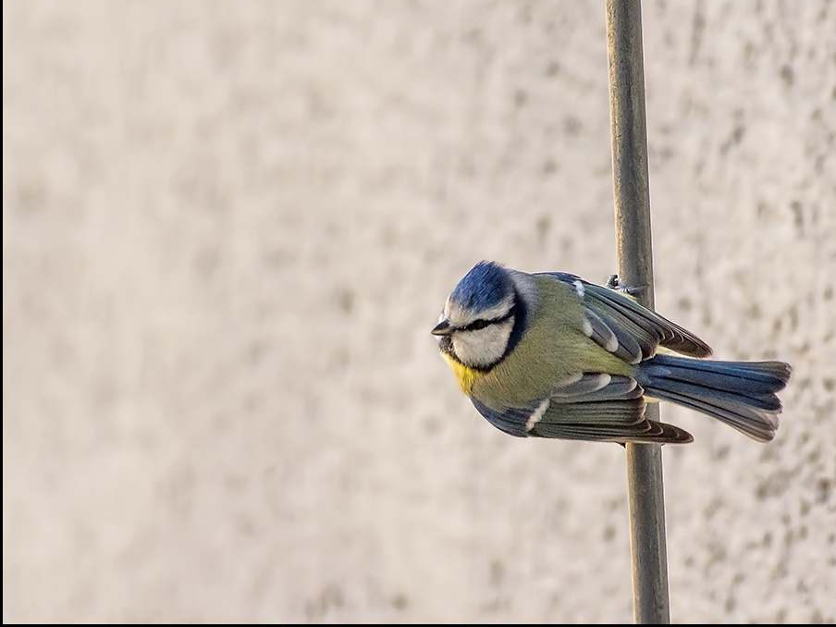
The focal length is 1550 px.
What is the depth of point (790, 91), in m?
0.62
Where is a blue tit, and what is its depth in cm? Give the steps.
Position in the image: (589, 362)
Edge pixels: (433, 328), (779, 407)
Size in the image = √((779 - 433)² + (407 - 328)²) = 355 px
Real size ≈ 11.2 cm
Depth = focal length · real size / size in the image = 1550 · 11.2 / 355 = 48.9 cm
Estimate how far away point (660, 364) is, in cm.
48.5
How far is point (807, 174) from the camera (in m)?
0.61
